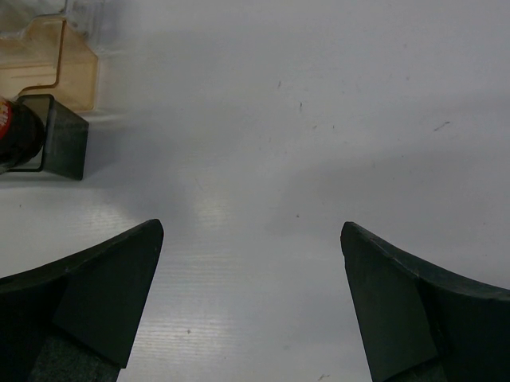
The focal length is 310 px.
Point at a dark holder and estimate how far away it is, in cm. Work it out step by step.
Location: (60, 157)
Edge pixels: (46, 171), (54, 99)
Span in pixels = √((54 − 46)² + (171 − 99)²) = 72 px
True span ≈ 7.4 cm
Depth = focal length × true span ÷ span in pixels = 310 × 7.4 ÷ 72 = 31.9 cm
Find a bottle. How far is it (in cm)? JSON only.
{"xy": [21, 129], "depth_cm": 27.9}
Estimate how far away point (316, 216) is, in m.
0.326
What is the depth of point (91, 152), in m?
0.364
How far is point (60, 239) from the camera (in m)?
0.348
